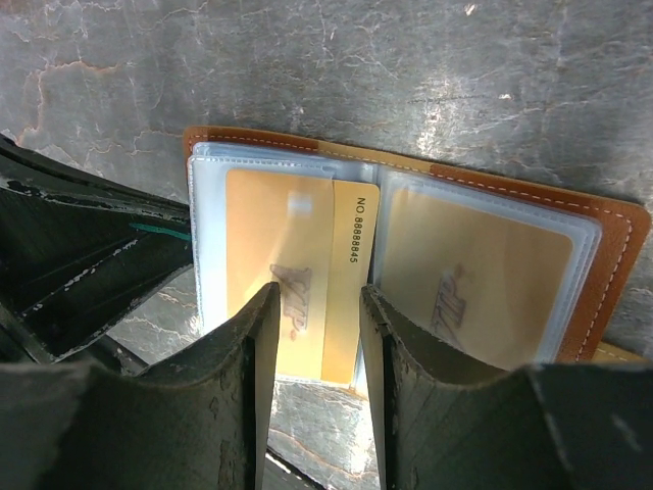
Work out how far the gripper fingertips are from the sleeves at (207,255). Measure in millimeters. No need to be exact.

47 mm.

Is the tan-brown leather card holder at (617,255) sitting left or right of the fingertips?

Right.

